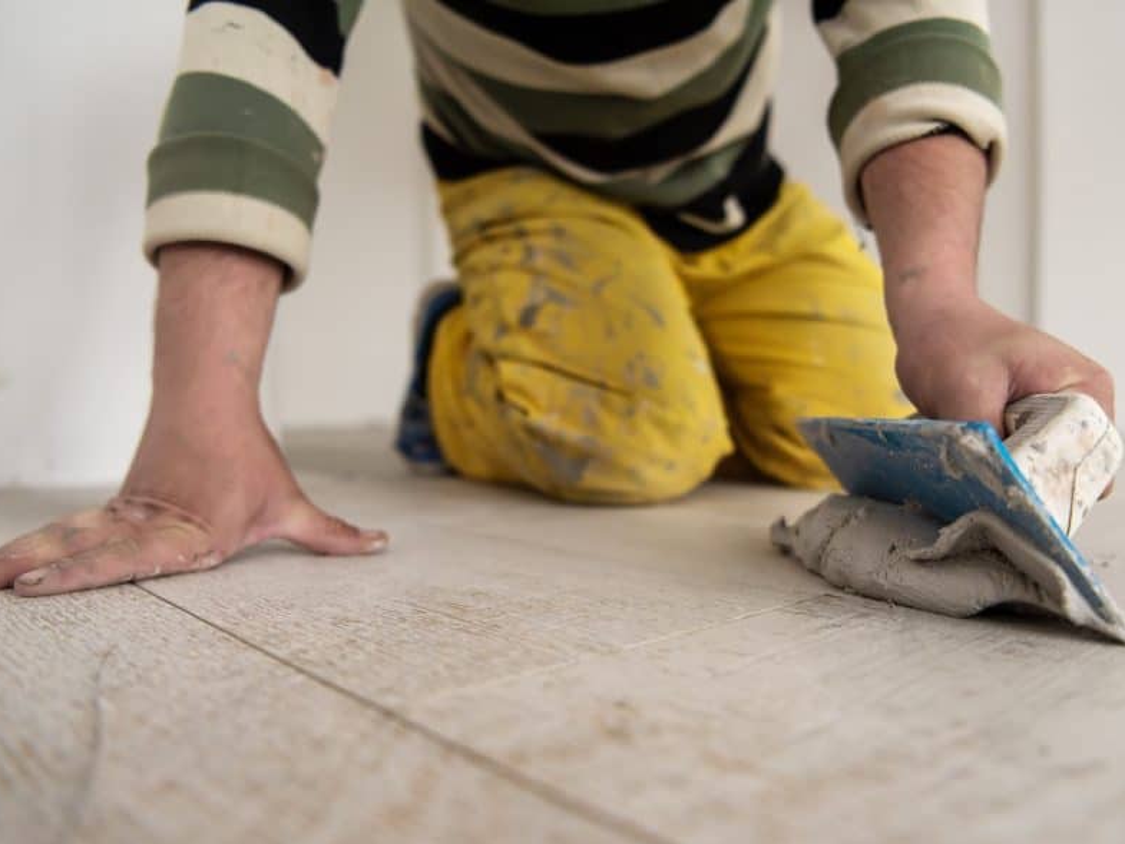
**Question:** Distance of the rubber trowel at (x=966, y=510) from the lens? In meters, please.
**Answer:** 0.537 meters

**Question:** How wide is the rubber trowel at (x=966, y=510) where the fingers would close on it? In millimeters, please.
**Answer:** 100 millimeters

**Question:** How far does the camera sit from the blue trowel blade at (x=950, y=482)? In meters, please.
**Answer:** 0.525 meters

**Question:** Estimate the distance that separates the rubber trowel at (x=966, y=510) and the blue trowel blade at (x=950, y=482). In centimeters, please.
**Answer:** 2.3 centimeters

